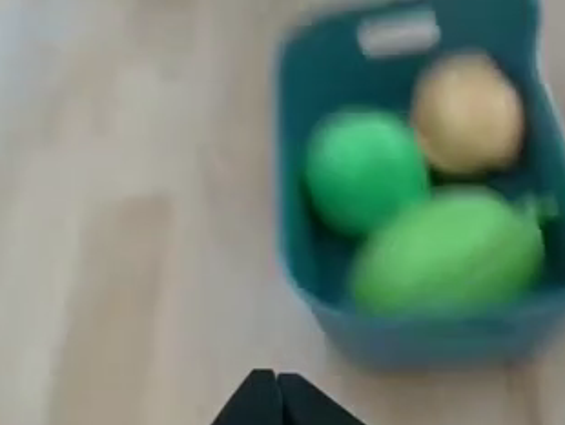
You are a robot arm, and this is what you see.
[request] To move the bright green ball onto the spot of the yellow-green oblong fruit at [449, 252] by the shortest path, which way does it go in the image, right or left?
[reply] Right
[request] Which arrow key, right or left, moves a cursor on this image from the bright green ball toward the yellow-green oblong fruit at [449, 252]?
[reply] Right
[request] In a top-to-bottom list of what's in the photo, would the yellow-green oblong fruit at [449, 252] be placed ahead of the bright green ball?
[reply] No
